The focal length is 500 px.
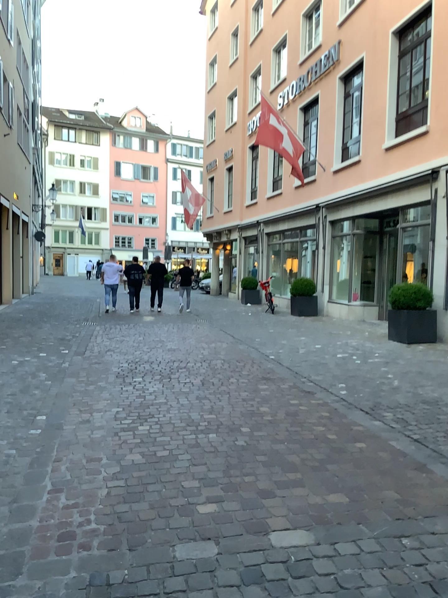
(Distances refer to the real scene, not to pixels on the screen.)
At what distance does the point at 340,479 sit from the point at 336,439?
766 mm

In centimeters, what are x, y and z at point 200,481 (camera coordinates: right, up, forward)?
(-13, -113, 299)

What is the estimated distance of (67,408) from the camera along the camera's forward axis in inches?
179

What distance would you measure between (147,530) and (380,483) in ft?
4.72

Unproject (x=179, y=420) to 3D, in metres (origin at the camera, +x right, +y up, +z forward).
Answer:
(-0.37, -1.08, 4.22)

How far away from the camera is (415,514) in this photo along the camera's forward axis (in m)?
2.63

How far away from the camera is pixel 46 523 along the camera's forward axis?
8.34 ft

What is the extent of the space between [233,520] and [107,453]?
4.15 feet

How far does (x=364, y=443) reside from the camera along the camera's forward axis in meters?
3.72

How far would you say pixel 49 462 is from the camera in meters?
3.32

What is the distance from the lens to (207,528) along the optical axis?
2.46 m

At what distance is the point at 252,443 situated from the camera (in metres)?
3.64

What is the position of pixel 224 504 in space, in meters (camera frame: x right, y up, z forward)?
(0.01, -1.15, 2.69)

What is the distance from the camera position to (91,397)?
4930mm

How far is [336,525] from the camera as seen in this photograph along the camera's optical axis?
248 centimetres
